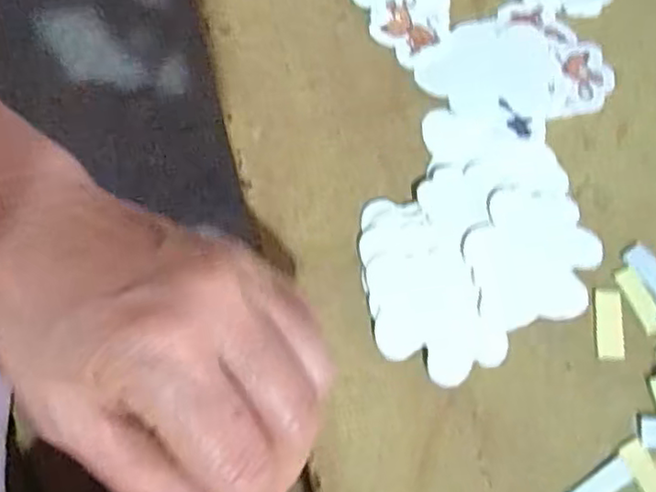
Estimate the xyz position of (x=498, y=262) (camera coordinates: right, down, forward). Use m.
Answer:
(0.073, 0.007, 0.277)

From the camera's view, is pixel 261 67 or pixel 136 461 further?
pixel 261 67

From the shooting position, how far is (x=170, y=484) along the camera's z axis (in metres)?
0.195

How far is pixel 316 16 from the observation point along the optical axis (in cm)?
31.0

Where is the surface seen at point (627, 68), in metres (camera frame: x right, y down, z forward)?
(0.142, -0.085, 0.308)

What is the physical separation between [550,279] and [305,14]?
0.168 meters

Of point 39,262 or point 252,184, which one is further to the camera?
point 252,184

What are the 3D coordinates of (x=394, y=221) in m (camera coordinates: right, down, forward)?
(0.029, -0.011, 0.283)

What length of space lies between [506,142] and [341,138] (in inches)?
2.97

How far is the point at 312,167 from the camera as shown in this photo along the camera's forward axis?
11.44 inches

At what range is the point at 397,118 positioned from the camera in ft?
0.980

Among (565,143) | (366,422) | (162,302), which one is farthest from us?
(565,143)

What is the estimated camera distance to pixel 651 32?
0.314 metres

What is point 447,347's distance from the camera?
0.880 ft

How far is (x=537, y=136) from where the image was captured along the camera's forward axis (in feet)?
0.971

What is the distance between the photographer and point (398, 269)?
0.277 meters

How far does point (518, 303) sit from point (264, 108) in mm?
143

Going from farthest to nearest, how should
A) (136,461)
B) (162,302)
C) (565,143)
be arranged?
1. (565,143)
2. (136,461)
3. (162,302)

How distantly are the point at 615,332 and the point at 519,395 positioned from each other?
0.050m

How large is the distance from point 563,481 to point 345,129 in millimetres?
175

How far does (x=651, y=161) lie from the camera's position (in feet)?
0.983

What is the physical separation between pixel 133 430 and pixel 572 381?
0.178 meters
